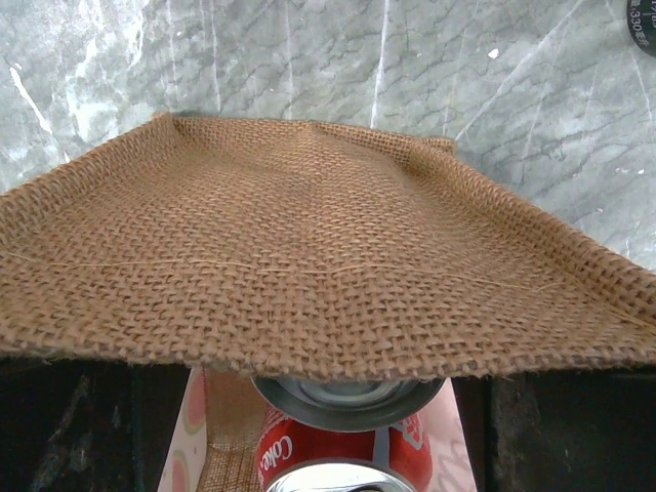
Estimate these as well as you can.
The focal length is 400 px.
Query: Find the distance between the red-rimmed beverage can at column 299, row 456 and the camera. Tell me briefly.
Result: 12.7 centimetres.
Query: how far left or right do the fingers have to go to be in line with the red-rimmed beverage can at column 299, row 456
Tell me briefly.
Result: For the red-rimmed beverage can at column 299, row 456: 0.8 centimetres left.
